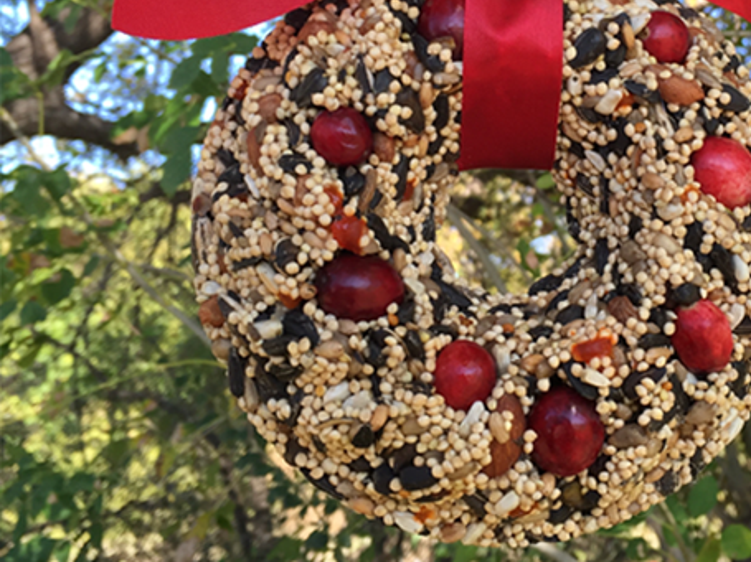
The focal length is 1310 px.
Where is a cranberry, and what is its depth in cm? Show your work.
Pixel: (565, 432)
Edges: (560, 388), (570, 475)
Apparent size = sqrt((570 - 560)^2 + (475 - 388)^2) = 88 px
Actual size: about 2.4 cm
Distance from the camera = focal length * actual size / apparent size = 1310 * 2.4 / 88 = 35.7 cm
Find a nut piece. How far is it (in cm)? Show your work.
Pixel: (512, 442)
Edges: (497, 477), (517, 398)
Apparent size = sqrt((517 - 497)^2 + (477 - 398)^2) = 81 px
Actual size: about 2.3 cm
Distance from the camera = focal length * actual size / apparent size = 1310 * 2.3 / 81 = 37.2 cm
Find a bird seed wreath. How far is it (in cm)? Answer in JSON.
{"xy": [456, 346], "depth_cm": 36.7}
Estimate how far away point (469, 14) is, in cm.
35.6
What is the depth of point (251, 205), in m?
0.360
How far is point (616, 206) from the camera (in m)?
0.385
